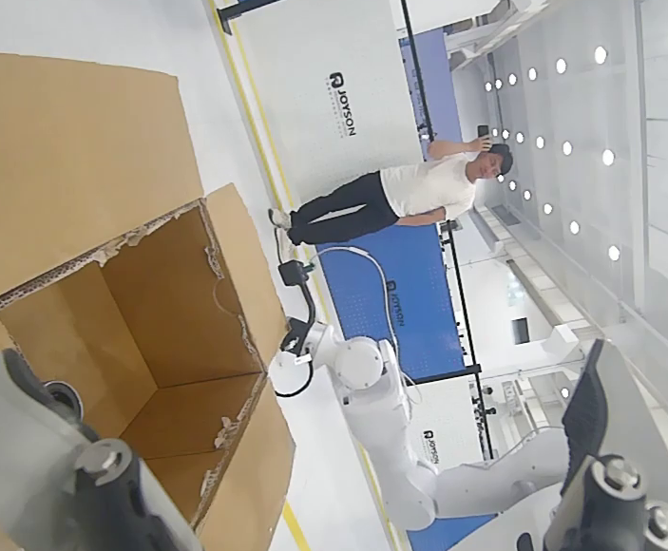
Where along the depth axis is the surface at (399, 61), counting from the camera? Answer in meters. Roughly 2.851 m.
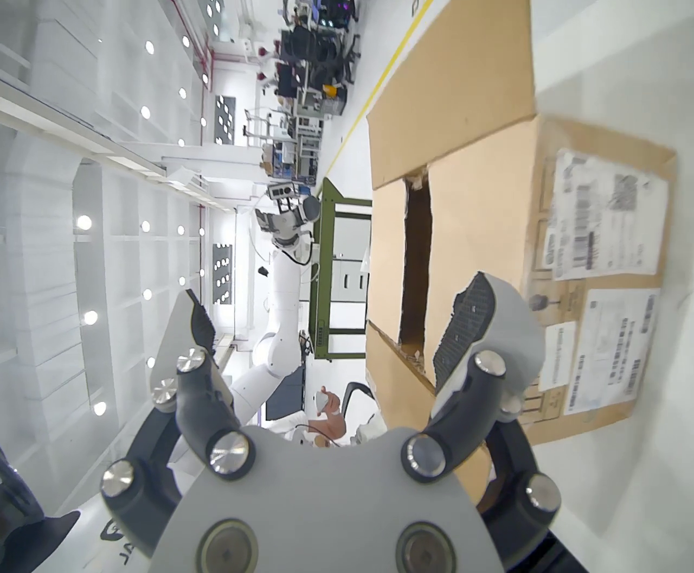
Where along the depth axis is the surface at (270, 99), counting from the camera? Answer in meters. Roughly 5.732 m.
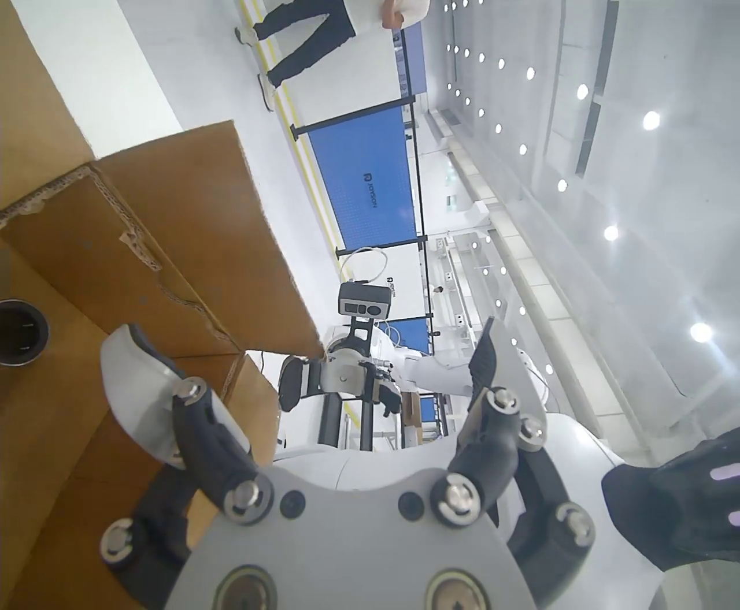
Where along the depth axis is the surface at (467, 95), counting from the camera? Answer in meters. Roughly 5.243 m.
